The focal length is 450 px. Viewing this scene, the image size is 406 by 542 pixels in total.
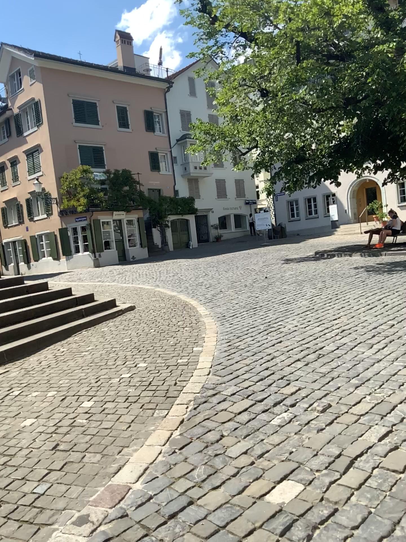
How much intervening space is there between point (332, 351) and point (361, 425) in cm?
140

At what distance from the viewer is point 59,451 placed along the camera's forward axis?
9.69ft

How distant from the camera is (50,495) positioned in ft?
8.09

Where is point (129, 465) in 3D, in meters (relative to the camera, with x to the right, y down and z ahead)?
(-0.45, 1.17, 2.68)

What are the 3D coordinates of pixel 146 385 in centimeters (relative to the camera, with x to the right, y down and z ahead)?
(-52, 104, 403)

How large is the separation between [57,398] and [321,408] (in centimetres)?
227

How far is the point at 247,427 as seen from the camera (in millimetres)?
3020

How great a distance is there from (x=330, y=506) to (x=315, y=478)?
0.76 ft

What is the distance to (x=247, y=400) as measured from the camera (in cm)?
346

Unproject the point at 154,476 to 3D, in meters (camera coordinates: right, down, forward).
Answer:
(-0.28, 1.17, 2.55)

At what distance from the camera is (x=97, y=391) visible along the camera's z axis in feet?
13.3

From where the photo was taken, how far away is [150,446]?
2891mm

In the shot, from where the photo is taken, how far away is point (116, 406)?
3.65 metres

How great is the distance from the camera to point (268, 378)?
381 centimetres

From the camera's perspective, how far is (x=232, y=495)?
2281 mm
